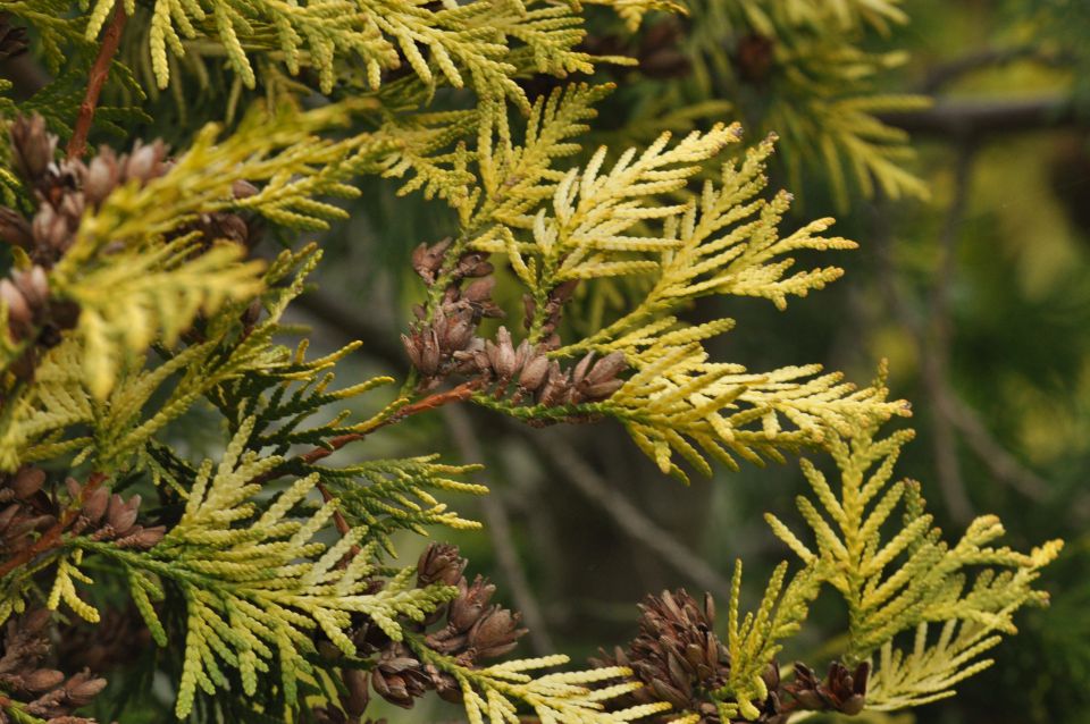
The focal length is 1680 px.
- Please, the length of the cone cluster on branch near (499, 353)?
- 4.0 cm.
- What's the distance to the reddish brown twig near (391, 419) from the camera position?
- 28.5 cm.
